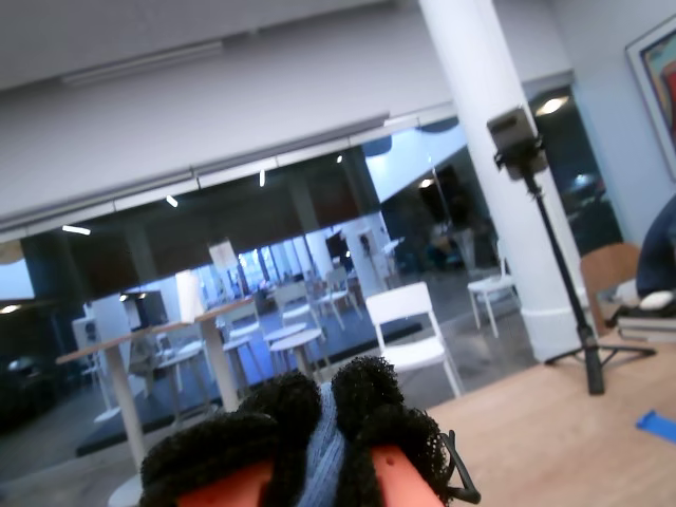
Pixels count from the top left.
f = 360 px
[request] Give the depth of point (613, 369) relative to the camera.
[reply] 0.81 m
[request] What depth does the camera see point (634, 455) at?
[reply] 0.54 m
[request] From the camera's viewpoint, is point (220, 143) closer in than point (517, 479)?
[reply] No
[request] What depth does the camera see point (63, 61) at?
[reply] 2.52 m
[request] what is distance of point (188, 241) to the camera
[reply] 3.29 m
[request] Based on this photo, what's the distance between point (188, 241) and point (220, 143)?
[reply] 0.94 m
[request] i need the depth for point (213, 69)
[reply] 2.93 m
